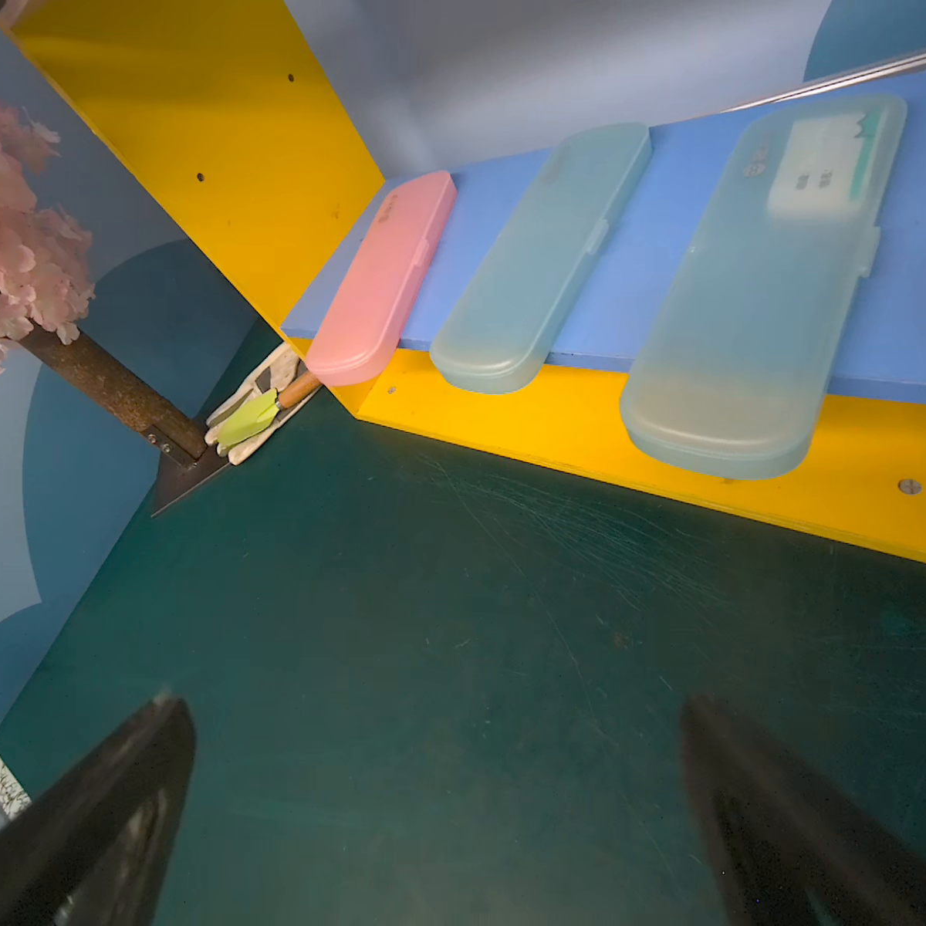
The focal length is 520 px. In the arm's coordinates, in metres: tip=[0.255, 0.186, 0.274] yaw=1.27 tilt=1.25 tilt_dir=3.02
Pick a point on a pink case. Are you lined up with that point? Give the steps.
Pink case: at (358, 336)
Going straight down, the gripper lands at: (671, 872)
Offset right in the image: about -0.108 m
Offset up in the image: about 0.284 m
Image right, in the arm's axes = (cos(yaw), sin(yaw)) = (cos(1.27), sin(1.27)) = (0.296, 0.955)
Image up, in the arm's axes = (-sin(yaw), cos(yaw)) = (-0.955, 0.296)
Move = offset right * image right + offset up * image up = -0.108 * (0.296, 0.955) + 0.284 * (-0.955, 0.296) = (-0.303, -0.019) m
Target = tip + move = (0.255, 0.186) + (-0.303, -0.019) = (-0.048, 0.167) m
Length of the move = sqrt((-0.303)^2 + (-0.019)^2) = 0.304 m
Lined up (within 0.02 m)? 0.304 >= 0.02, so no
